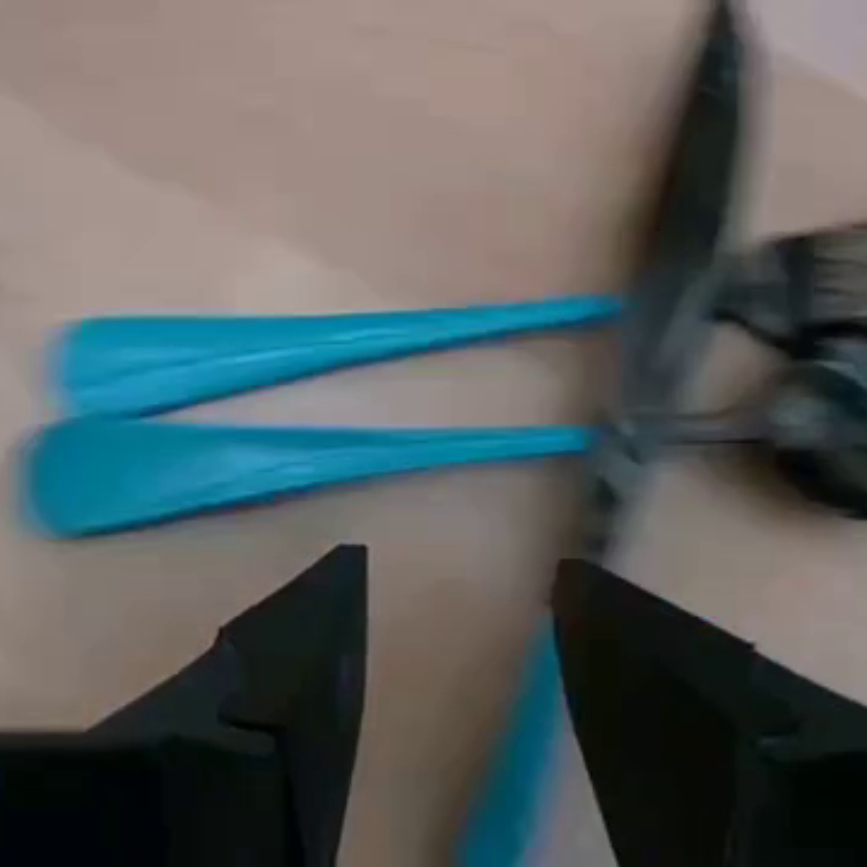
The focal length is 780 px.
In a mirror-image copy of the picture, is the spoon @ (860,422) farther left than the knife @ (677,266)?
=> yes
Does the left side of the frame lie nearer to the knife @ (677,266) than the right side does?
=> no
Turning the picture 90 degrees clockwise into portrait, which half would hold the spoon @ (860,422), the top or bottom?
=> bottom
